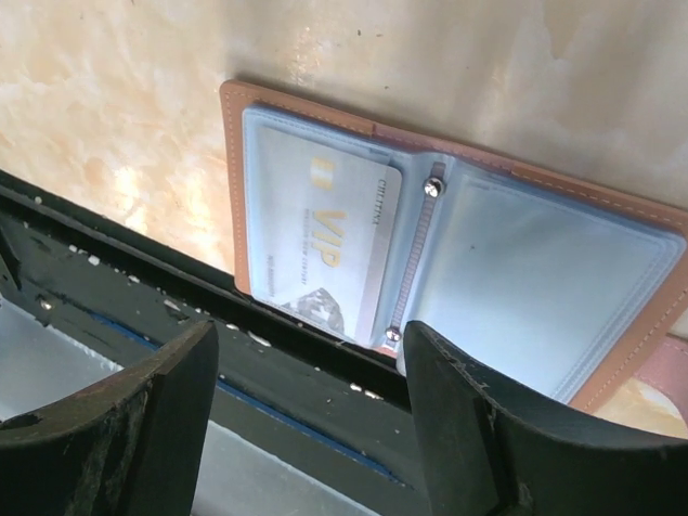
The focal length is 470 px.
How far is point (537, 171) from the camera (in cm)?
13.2
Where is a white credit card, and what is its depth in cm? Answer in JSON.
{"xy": [324, 200], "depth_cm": 16.6}
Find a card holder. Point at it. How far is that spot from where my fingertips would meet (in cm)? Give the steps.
Where the fingertips would meet: pixel (310, 328), depth ≈ 14.9 cm
Card holder: pixel (537, 262), depth ≈ 14.0 cm
Ahead = object depth - fingertip depth = 14.0 - 14.9 = -0.9 cm
Right of the fingertips ≈ 6.9 cm
Down from the fingertips ≈ -2.1 cm
Total distance = √(ahead² + right² + down²) = √((-0.9)² + 6.9² + (-2.1)²) = 7.3 cm
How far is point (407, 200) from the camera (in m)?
0.151
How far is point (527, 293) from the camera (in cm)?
14.8
